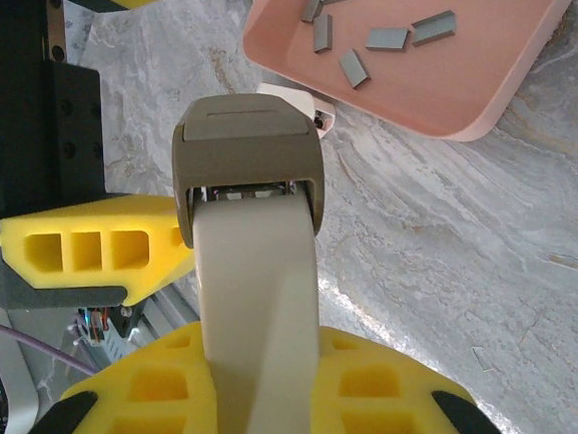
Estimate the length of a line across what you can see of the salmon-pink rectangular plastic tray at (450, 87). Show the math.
True size ≈ 18.2 cm
Opposite edges: (244, 49), (541, 49)
Size in the image = 541 − 244 = 297 px
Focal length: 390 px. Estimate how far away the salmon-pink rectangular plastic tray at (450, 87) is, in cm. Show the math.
Distance = focal length × true size ÷ size in the image = 390 × 18.2 ÷ 297 = 23.9 cm
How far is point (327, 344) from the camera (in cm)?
8.0
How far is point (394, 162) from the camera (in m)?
0.245
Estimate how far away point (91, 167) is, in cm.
15.9
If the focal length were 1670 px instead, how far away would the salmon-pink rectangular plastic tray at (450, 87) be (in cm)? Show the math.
Distance = focal length × true size ÷ size in the image = 1670 × 18.2 ÷ 297 = 102.3 cm
